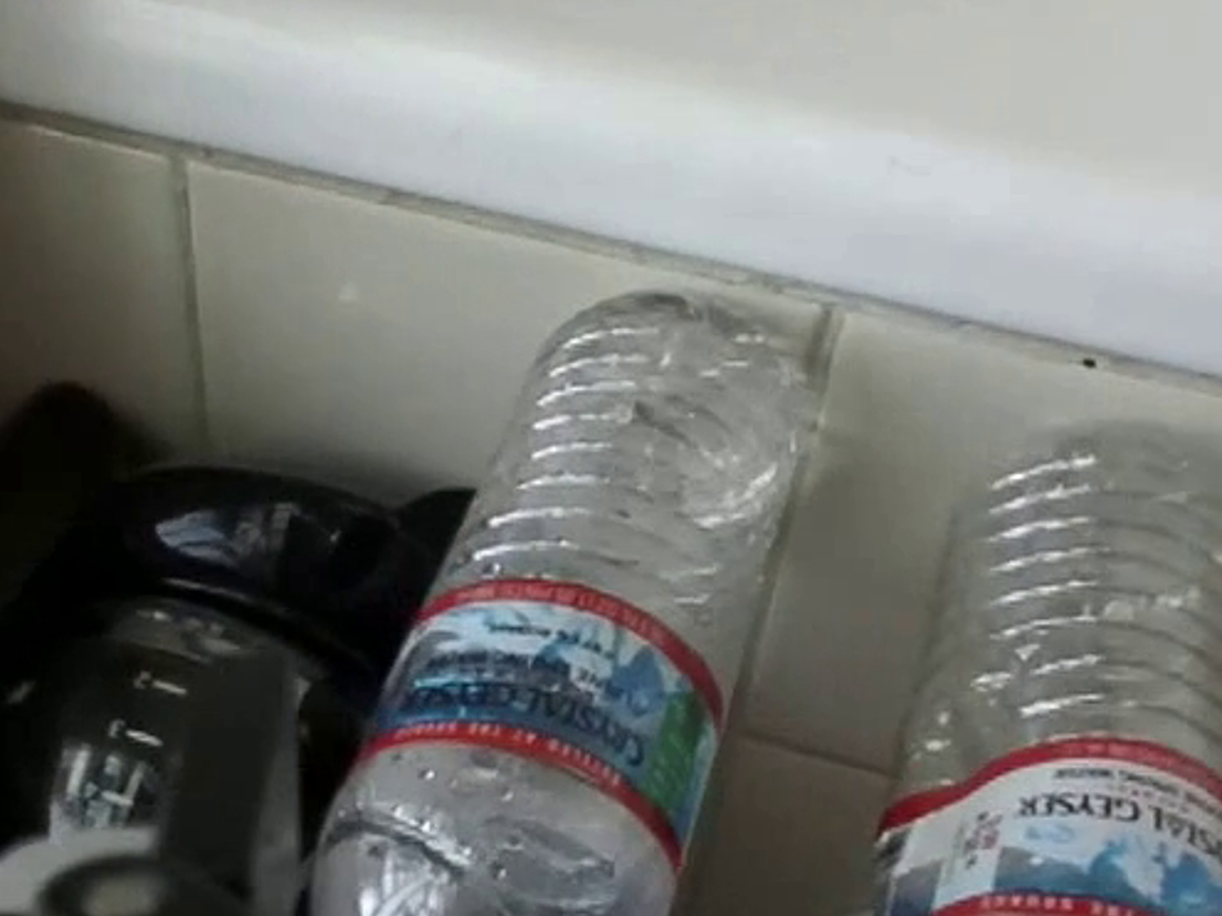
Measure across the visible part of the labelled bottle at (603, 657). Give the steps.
Actual size ≈ 6.1 cm
Endpoints: (431, 587), (730, 709)
Size in the image = √((730 - 431)² + (709 - 587)²) = 323 px
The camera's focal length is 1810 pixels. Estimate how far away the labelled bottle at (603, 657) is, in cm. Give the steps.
Depth = focal length · actual size / size in the image = 1810 · 6.1 / 323 = 34.2 cm
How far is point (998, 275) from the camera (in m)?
0.37
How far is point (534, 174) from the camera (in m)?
0.39
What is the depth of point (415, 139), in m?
0.40
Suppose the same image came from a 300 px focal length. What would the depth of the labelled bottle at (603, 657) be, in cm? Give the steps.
Depth = focal length · actual size / size in the image = 300 · 6.1 / 323 = 5.7 cm
